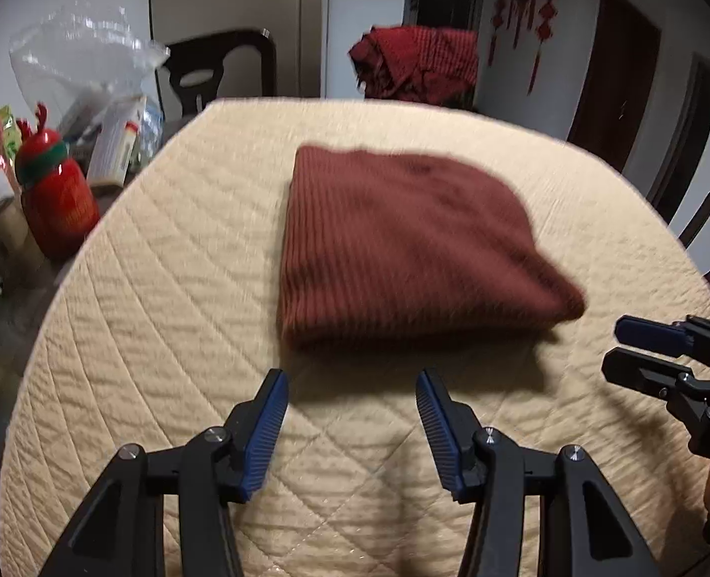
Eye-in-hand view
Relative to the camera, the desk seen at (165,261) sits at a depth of 20 centimeters.
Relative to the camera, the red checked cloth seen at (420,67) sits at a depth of 87 centimeters.
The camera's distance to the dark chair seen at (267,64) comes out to 58 centimeters.
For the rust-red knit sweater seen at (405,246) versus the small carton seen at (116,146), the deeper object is the small carton.
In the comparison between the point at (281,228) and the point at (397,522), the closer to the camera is the point at (397,522).
